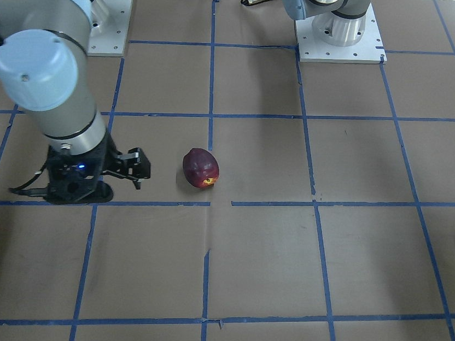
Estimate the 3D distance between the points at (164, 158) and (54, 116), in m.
0.48
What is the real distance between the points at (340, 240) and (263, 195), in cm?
19.4
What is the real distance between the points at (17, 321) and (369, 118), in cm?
89.7
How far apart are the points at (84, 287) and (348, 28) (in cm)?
91.9
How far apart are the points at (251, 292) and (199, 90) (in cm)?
52.0
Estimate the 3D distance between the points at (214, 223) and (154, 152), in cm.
22.8
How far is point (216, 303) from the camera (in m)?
0.75
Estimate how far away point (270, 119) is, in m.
0.98
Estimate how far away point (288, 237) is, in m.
0.82
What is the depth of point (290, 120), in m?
0.98
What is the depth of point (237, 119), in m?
0.97
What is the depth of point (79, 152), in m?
0.49
